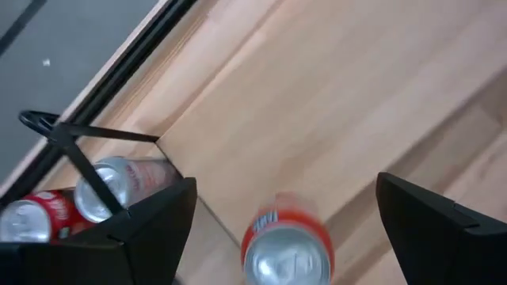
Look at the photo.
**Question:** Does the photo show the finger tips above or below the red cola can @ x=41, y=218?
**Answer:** Above

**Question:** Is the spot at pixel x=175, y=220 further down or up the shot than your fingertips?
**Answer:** Down

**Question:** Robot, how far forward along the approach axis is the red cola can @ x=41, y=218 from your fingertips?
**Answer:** Roughly 10.0 cm

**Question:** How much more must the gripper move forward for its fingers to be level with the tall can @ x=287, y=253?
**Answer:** Roughly 3.4 cm

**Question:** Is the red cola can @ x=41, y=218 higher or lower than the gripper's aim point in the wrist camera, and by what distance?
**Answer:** 9.0 cm down

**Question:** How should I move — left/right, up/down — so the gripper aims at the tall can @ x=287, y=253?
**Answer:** 1.1 cm to the right; 6.7 cm down

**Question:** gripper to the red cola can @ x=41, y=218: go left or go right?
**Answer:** Left

